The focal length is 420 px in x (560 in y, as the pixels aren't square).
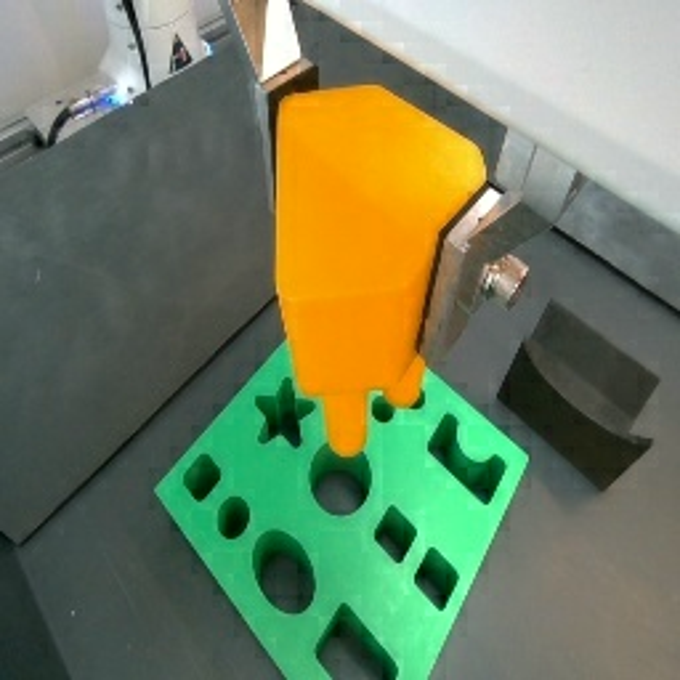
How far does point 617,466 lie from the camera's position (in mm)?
374

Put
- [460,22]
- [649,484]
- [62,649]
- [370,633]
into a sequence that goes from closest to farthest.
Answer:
[460,22] → [370,633] → [62,649] → [649,484]

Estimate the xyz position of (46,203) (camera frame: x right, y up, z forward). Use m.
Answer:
(-0.229, 0.084, 0.331)

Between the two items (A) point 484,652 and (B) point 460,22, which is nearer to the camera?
(B) point 460,22

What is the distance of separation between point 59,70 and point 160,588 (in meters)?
0.679

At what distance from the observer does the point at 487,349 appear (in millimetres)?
477

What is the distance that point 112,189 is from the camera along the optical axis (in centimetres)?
36.5

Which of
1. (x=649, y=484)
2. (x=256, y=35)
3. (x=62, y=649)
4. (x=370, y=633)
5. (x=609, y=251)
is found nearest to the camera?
(x=256, y=35)

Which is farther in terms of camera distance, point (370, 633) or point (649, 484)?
point (649, 484)

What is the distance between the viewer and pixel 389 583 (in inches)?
12.38

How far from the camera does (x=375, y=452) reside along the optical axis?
36.3 cm

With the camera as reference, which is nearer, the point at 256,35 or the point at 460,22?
the point at 460,22

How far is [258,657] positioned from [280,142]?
0.316 metres

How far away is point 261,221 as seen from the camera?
486 millimetres

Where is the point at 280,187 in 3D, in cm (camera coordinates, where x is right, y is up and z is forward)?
(-1.5, 3.5, 12.4)

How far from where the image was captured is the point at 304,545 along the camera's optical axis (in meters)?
0.326

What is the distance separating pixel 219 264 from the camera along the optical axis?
17.90 inches

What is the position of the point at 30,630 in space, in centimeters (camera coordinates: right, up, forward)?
(-23.3, -16.7, 31.9)

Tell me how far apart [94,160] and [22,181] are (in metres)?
0.055

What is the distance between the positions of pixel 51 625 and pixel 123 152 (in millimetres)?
306

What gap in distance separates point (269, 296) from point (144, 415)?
170 millimetres

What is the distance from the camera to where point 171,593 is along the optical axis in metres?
0.354

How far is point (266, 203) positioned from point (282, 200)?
384 millimetres
